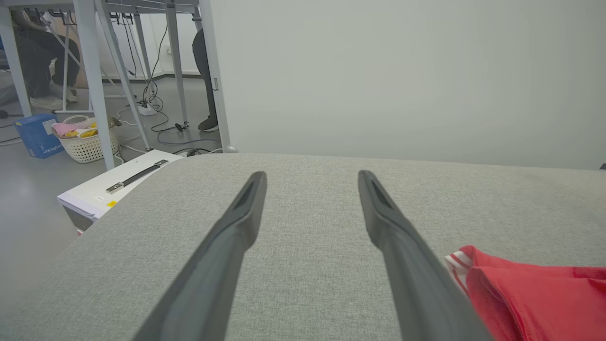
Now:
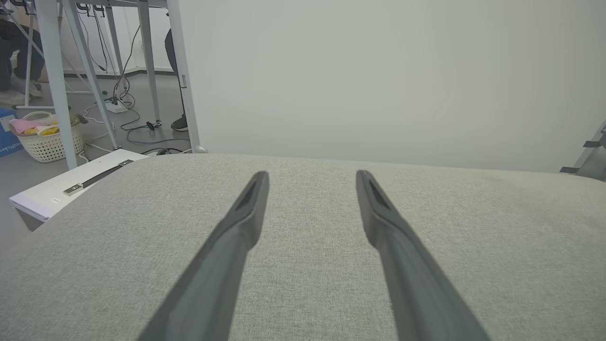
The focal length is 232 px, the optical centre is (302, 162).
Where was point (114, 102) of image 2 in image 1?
[144, 105]
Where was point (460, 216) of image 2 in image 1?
[503, 214]
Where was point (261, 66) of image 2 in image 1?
[291, 67]
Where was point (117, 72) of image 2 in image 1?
[146, 76]
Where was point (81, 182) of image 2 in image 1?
[121, 181]
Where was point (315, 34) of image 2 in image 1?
[346, 33]
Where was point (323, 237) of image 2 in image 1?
[366, 233]
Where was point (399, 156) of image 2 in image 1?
[430, 153]
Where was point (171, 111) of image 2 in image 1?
[198, 112]
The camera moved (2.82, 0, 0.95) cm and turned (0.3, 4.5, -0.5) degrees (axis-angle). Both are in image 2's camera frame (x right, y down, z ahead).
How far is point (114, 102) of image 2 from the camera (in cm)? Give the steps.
Match in image 1: (144, 105)
Lens distortion: small
Without the rotation = (144, 105) rotated by (-0.3, -4.5, 0.5) degrees = (117, 101)
Shift in x = 117 - 114 = 3 px, too small to triangulate
Estimated depth ≈ 167.5 cm
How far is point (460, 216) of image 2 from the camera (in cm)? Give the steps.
Match in image 1: (503, 214)
Lens distortion: too large to triangulate
Estimated depth ≈ 30.6 cm
